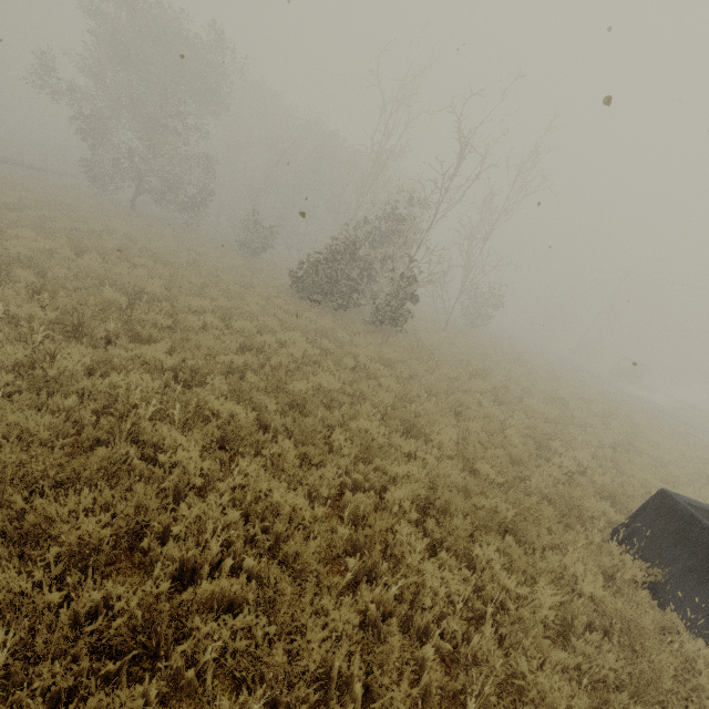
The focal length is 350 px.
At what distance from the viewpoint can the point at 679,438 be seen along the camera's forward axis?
17.1 meters

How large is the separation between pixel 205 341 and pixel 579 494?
26.5 feet

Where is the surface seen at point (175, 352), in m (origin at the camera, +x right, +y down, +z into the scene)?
(-3.41, -0.03, 6.75)

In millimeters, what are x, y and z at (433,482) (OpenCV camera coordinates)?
(1343, 2170, 6012)

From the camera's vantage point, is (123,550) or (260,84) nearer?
(123,550)

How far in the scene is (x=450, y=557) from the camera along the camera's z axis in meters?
4.85

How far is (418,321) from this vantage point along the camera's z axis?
22.1 meters

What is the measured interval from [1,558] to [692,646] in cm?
737

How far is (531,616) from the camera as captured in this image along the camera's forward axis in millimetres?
3744

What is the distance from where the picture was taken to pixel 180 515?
11.4 ft

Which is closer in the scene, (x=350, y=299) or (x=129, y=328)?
(x=129, y=328)

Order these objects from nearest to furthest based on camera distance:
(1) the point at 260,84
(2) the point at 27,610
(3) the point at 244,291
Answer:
(2) the point at 27,610 → (3) the point at 244,291 → (1) the point at 260,84

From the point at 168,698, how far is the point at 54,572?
50.6 inches

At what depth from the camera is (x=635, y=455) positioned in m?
11.9

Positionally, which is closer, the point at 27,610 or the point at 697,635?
the point at 27,610

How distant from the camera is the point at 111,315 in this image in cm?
785

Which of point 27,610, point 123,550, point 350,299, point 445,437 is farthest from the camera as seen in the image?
point 350,299

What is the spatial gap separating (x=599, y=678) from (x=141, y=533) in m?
5.05

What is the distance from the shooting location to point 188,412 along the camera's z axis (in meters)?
5.23

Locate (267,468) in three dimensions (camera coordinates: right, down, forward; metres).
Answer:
(-1.20, 1.56, 4.88)

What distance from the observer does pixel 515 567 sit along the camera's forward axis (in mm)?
4508
